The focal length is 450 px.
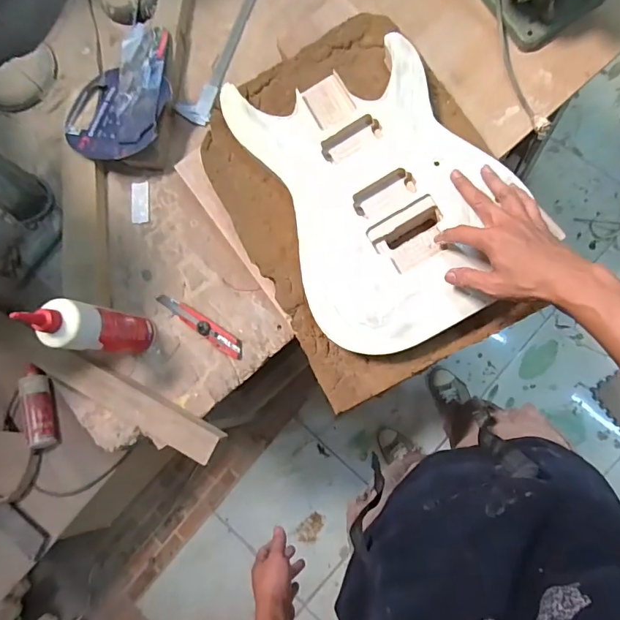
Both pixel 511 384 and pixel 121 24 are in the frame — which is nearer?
pixel 121 24

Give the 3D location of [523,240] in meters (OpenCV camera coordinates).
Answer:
(0.218, -0.071, 0.440)

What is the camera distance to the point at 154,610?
137.8 cm

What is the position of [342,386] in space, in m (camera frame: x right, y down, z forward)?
(0.045, 0.101, 0.589)

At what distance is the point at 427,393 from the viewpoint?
1317mm

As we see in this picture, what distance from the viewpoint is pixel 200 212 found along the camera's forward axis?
793mm

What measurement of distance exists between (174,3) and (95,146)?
299 millimetres

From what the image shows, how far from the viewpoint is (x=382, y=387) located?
1.872 feet

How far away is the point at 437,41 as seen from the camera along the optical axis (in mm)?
729

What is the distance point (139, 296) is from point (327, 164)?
0.41m

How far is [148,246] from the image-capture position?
0.82 m

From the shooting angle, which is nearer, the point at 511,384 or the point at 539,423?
the point at 539,423

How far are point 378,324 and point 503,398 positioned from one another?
0.91 meters

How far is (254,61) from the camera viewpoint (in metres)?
0.81

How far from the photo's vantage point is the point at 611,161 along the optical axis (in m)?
1.27

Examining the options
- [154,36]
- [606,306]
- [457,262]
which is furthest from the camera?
[154,36]

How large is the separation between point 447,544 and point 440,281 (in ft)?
0.98

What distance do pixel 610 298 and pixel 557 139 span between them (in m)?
1.17

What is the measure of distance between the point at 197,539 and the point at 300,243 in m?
1.19

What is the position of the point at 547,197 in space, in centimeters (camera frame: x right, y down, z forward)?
(73.0, -34.4, 131.6)

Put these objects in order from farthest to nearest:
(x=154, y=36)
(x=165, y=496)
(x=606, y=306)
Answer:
(x=165, y=496)
(x=154, y=36)
(x=606, y=306)

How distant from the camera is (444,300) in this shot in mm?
533

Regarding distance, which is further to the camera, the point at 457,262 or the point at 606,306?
the point at 457,262
